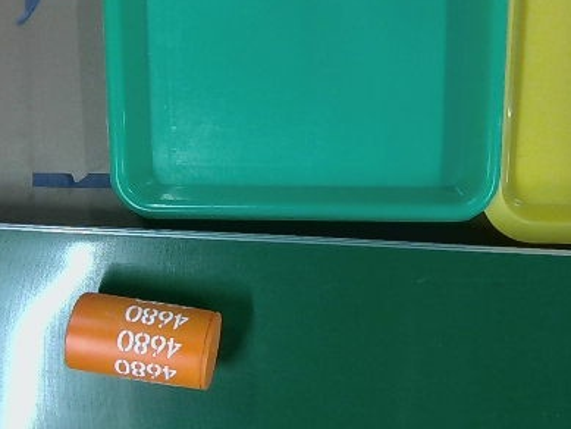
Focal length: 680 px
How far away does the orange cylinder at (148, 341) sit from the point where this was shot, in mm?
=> Roughly 391 millimetres.
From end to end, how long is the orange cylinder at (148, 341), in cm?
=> Roughly 8.6 centimetres.
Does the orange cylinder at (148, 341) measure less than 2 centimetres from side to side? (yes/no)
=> No.
